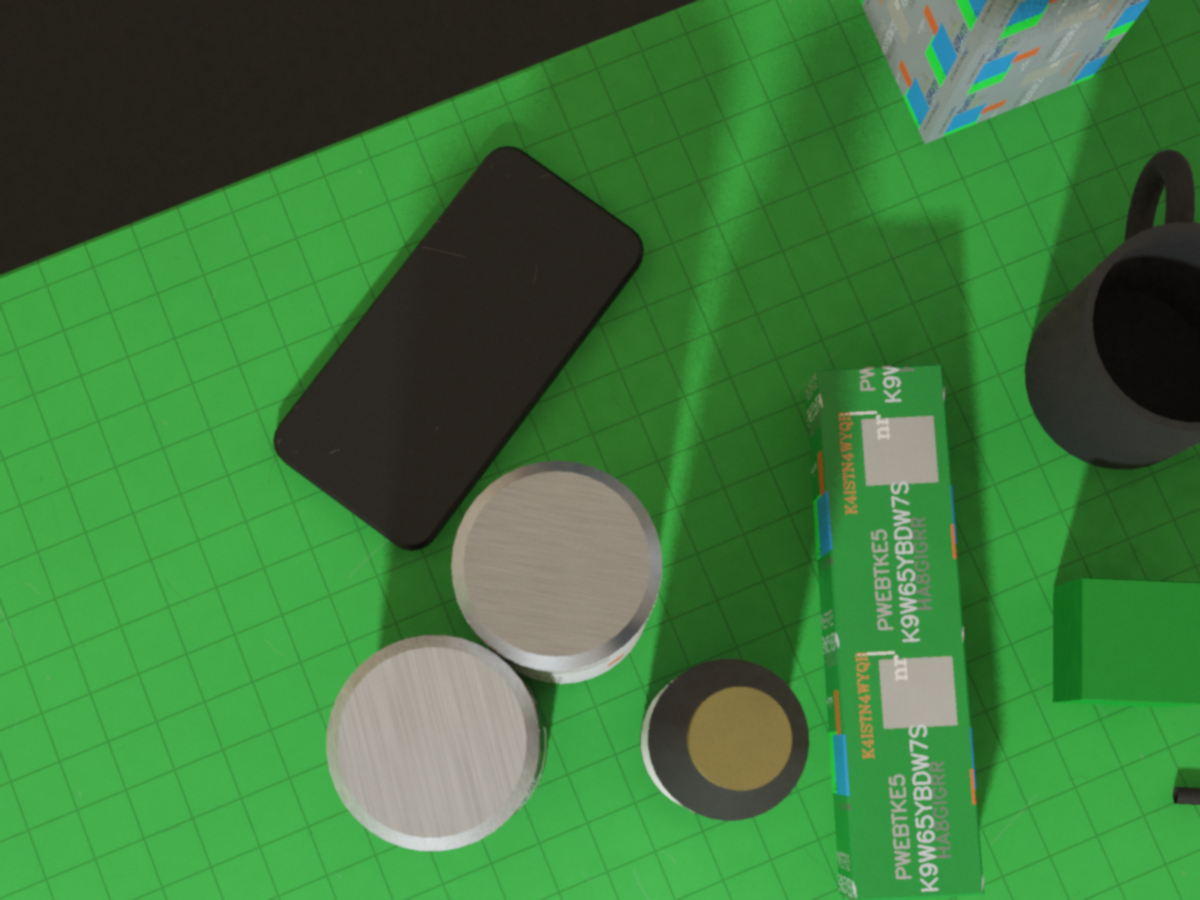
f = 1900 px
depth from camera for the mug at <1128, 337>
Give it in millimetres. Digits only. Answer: 726
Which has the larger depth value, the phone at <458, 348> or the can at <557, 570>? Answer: phone
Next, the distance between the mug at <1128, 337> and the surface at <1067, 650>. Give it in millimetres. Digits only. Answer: 125
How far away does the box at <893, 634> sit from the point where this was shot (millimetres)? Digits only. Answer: 672
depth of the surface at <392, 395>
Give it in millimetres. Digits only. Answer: 716
